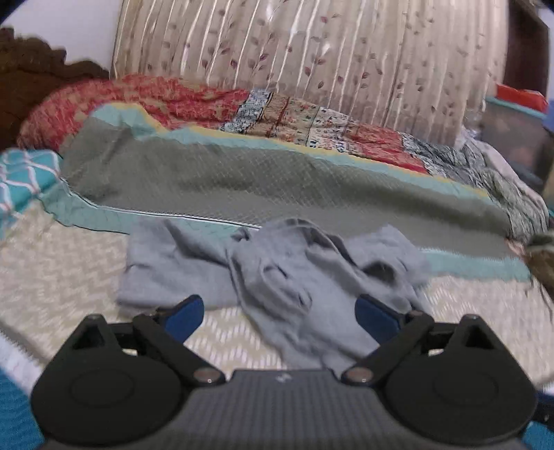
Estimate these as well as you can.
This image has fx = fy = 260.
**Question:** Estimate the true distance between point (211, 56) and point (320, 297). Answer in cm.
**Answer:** around 115.4 cm

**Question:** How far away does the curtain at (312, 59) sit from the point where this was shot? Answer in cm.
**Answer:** around 96.6 cm

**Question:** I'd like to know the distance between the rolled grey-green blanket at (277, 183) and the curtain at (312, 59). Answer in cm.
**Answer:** around 81.8 cm

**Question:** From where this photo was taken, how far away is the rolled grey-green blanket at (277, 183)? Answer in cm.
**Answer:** around 55.9 cm

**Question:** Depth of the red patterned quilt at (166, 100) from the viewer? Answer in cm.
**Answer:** around 79.1 cm

